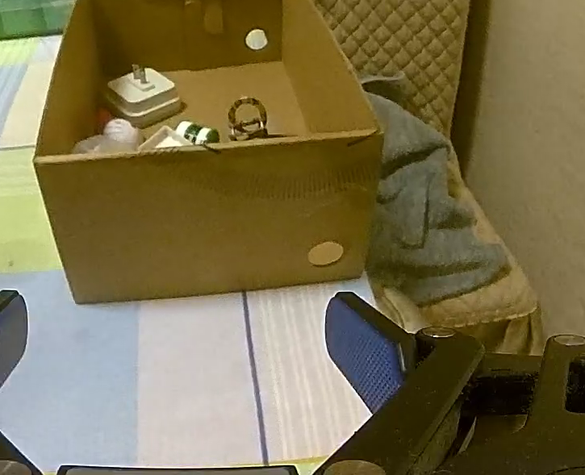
Q1. How far back from the lens is the spot at (11, 150)? Give it in cm. Digits only.
A1. 54.7

Q2. How far back from the lens is the spot at (196, 203)? Give it in cm. Digits only.
A2. 36.8

Q3. How far back from the lens is the spot at (328, 281)? Give it in cm. Digits only.
A3. 44.5

Q4. How far back from the lens is the spot at (519, 297)? Give it in cm. Digits only.
A4. 86.3

